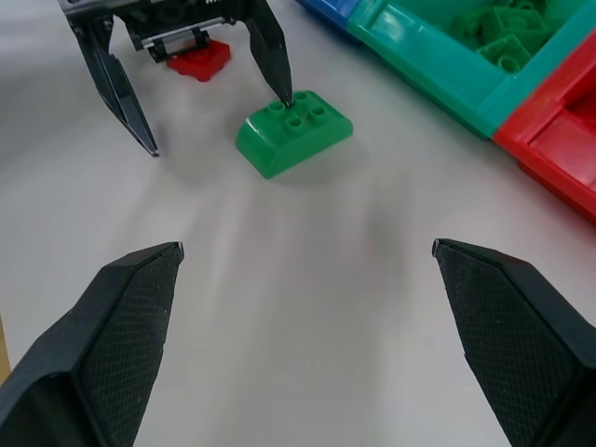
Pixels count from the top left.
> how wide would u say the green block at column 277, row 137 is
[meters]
0.036
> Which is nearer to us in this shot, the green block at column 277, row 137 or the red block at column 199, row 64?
green block
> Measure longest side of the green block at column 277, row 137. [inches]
2.3
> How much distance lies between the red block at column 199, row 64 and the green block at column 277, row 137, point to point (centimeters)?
8.4
